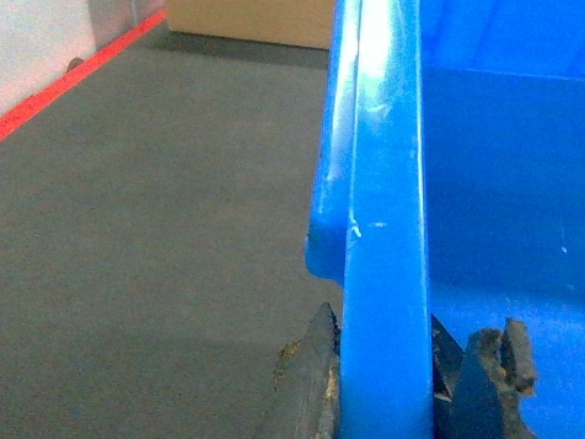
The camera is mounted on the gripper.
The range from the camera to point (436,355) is 8.0 centimeters.
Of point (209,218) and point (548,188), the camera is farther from point (209,218).
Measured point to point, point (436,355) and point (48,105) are 86.0 centimeters apart.
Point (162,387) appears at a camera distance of 39.9 centimeters.
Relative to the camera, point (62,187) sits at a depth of 62.3 centimeters.
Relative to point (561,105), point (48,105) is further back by 50.7 centimeters.
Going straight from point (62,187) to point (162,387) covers 33.3 centimeters.
